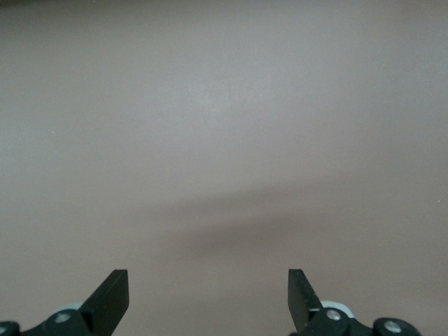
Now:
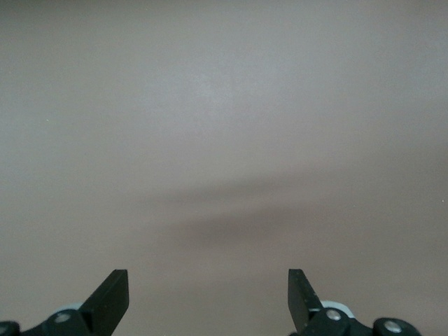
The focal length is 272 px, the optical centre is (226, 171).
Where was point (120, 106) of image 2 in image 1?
[122, 117]
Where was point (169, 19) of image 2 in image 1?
[168, 33]
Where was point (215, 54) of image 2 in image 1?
[213, 65]
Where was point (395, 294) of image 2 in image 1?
[395, 294]
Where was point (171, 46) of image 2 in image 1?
[170, 58]
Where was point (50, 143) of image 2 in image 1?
[55, 153]
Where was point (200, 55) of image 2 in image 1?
[198, 66]
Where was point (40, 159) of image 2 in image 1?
[45, 169]
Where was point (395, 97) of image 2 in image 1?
[387, 102]
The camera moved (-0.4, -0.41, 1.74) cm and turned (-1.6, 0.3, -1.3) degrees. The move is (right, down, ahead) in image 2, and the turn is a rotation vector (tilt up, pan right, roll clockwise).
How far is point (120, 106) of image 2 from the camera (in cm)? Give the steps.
Same point in image 1: (122, 117)
Lens distortion: small
With the camera's turn undone = (122, 117) rotated by (1.6, -0.3, 1.3) degrees = (121, 107)
Shift in x = 121 - 120 = 1 px, too small to triangulate
Depth by eye ≈ 54.3 cm
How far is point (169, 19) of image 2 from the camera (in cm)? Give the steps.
Same point in image 1: (168, 33)
Lens distortion: small
With the camera's turn undone = (168, 33) rotated by (1.6, -0.3, 1.3) degrees = (169, 22)
Shift in y = 22 - 19 = 3 px, too small to triangulate
Depth by eye ≈ 51.8 cm
